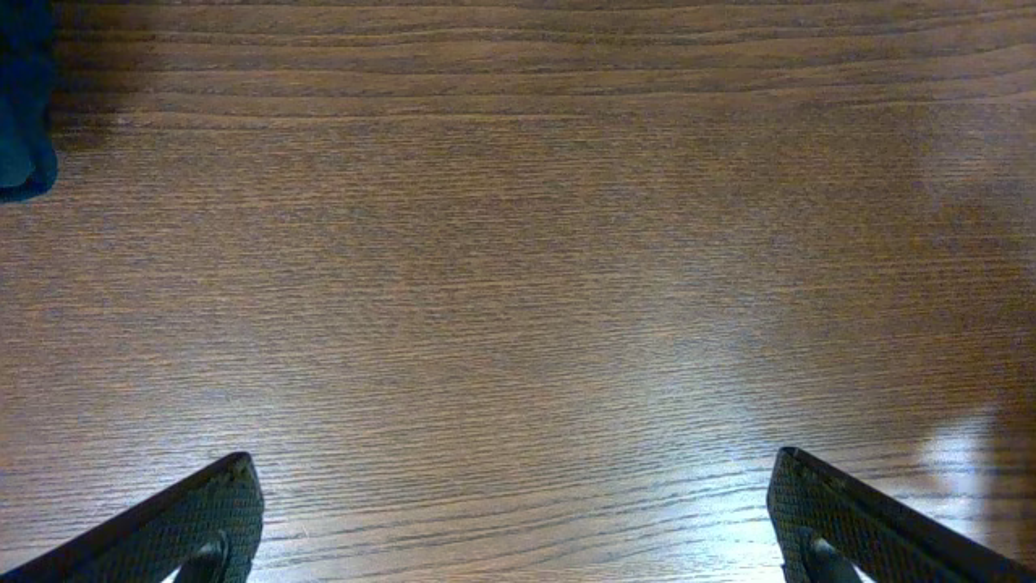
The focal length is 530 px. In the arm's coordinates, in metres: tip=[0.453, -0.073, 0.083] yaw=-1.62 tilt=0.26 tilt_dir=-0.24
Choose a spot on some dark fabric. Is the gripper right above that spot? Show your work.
Dark fabric: at (26, 162)
Going straight down, the gripper lands at: (505, 337)
Error right in the image ≈ -0.123 m
Error up in the image ≈ 0.056 m
Image right, in the arm's axes = (cos(yaw), sin(yaw)) = (cos(-1.62), sin(-1.62)) = (-0.049, -0.999)
Image up, in the arm's axes = (-sin(yaw), cos(yaw)) = (0.999, -0.049)
Move = error right × image right + error up × image up = -0.123 × (-0.049, -0.999) + 0.056 × (0.999, -0.049) = (0.062, 0.120) m
New position = tip + move = (0.453, -0.073) + (0.062, 0.120) = (0.515, 0.047) m
Distance to move = √(0.062² + 0.120²) = 0.135 m
Lined up (within 0.02 m)? 0.135 ≥ 0.02, so no
